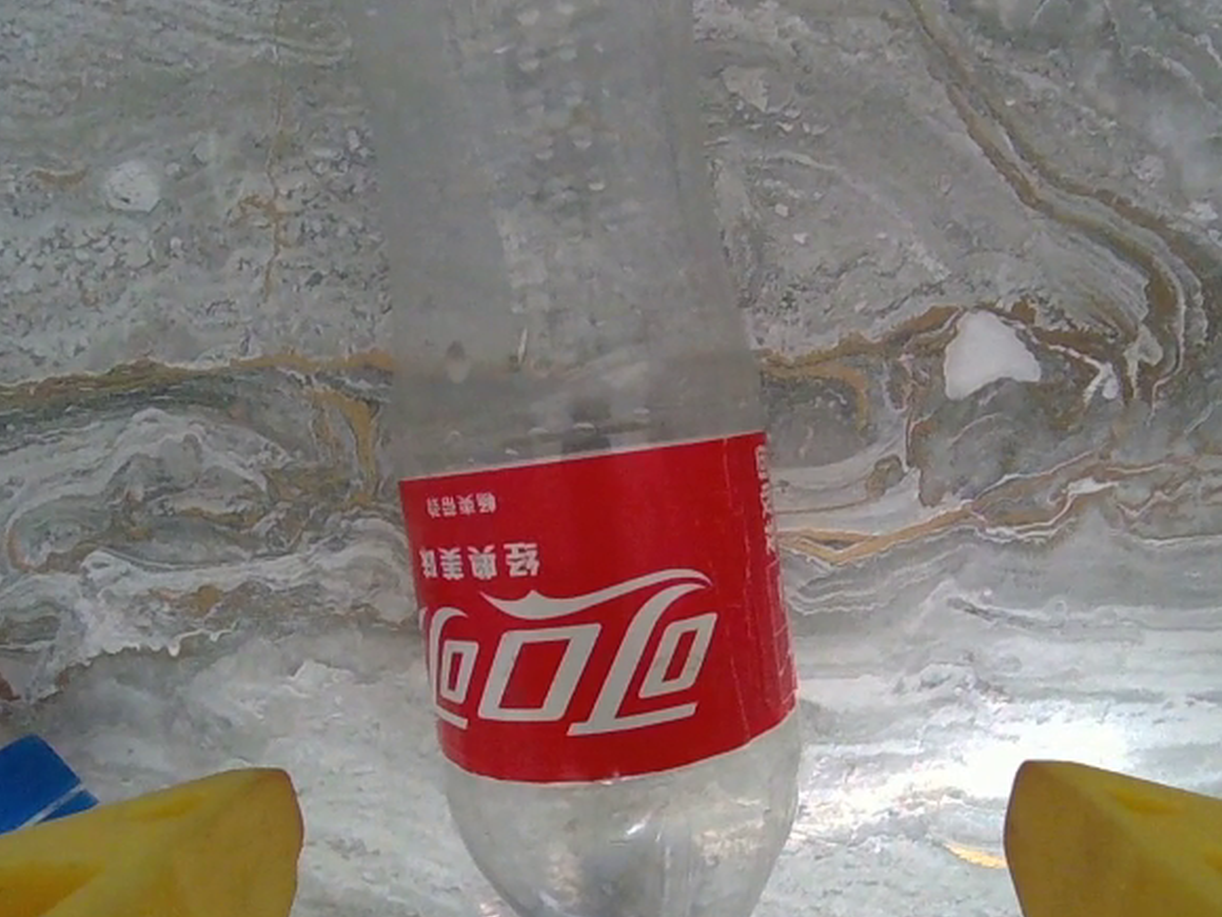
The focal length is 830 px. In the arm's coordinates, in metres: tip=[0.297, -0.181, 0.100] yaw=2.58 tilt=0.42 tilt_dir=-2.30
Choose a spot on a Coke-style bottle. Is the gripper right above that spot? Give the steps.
Coke-style bottle: pixel (597, 629)
Spot straight below the gripper: (638, 748)
Error right in the picture: about -0.006 m
Error up in the picture: about 0.017 m
Picture right, in the arm's axes = (cos(yaw), sin(yaw)) = (cos(2.58), sin(2.58)) = (-0.846, 0.533)
Picture up, in the arm's axes = (-sin(yaw), cos(yaw)) = (-0.533, -0.846)
Move = error right * picture right + error up * picture up = -0.006 * (-0.846, 0.533) + 0.017 * (-0.533, -0.846) = (-0.004, -0.018) m
New position = tip + move = (0.297, -0.181) + (-0.004, -0.018) = (0.293, -0.199) m
Distance to move = sqrt((-0.004)^2 + (-0.018)^2) = 0.018 m
Lined up (within 0.02 m)? 0.018 < 0.02, so yes
